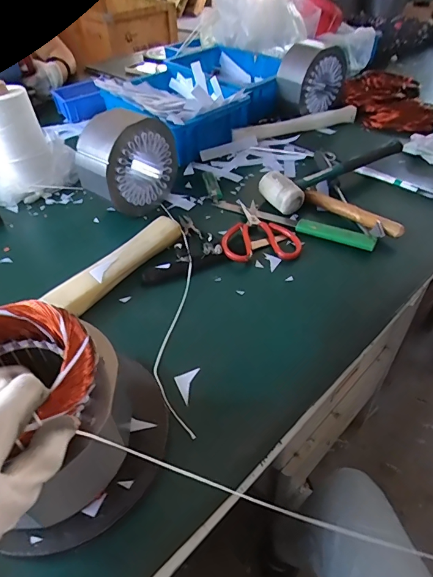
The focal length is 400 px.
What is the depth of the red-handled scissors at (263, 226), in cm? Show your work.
Opposite edges: (232, 226), (294, 259)
Actual span across the view ≈ 10.9 cm
Apparent span = √((294 − 232)² + (259 − 226)²) = 70 px
Distance = focal length × actual span ÷ apparent span = 400 × 10.9 ÷ 70 = 62.3 cm
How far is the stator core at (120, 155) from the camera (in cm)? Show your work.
Opposite edges: (128, 109), (128, 215)
Actual span across the view ≈ 16.9 cm
Apparent span = 215 − 109 = 106 px
Distance = focal length × actual span ÷ apparent span = 400 × 16.9 ÷ 106 = 63.8 cm
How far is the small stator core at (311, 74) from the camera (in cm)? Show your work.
Opposite edges: (305, 42), (305, 115)
Actual span across the view ≈ 15.5 cm
Apparent span = 115 − 42 = 73 px
Distance = focal length × actual span ÷ apparent span = 400 × 15.5 ÷ 73 = 84.9 cm
